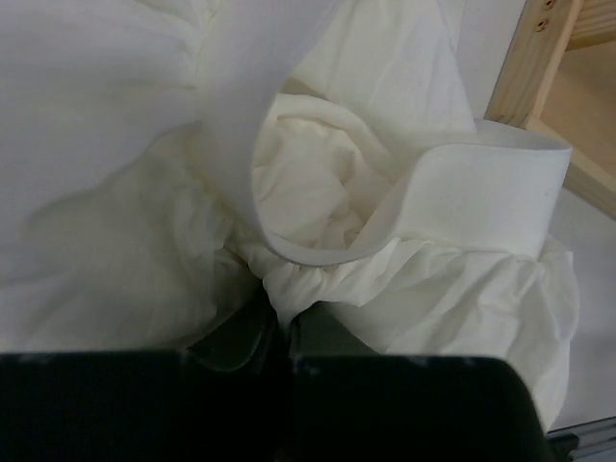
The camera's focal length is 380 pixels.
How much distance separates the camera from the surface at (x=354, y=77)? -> Looks like 13.8 centimeters.
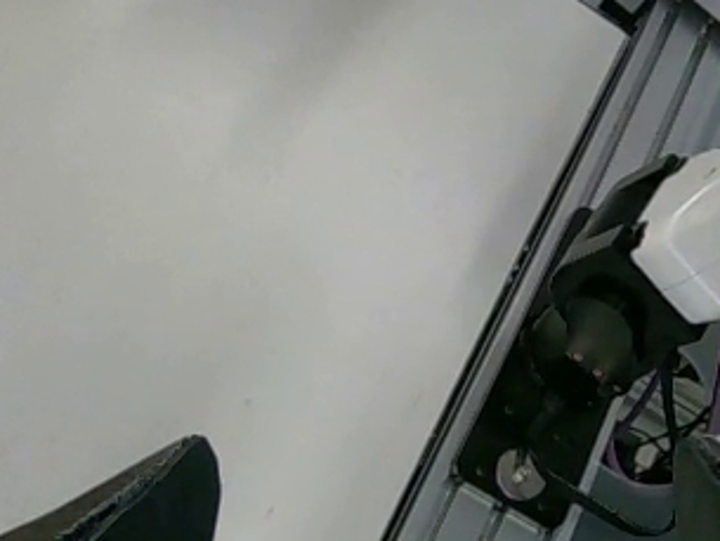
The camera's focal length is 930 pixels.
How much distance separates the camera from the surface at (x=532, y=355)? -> Looks like 50.9 centimeters.
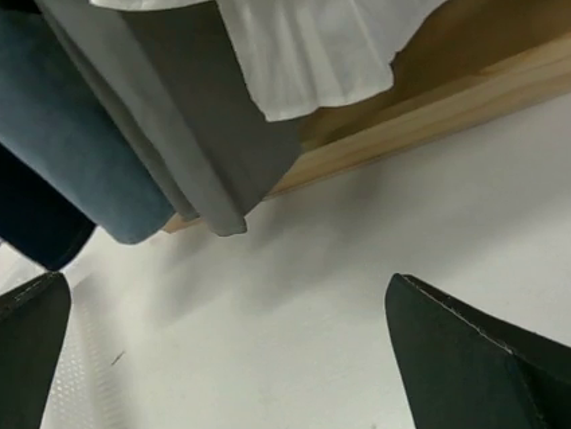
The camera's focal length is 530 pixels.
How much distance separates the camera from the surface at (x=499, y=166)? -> Looks like 49.3 centimeters.
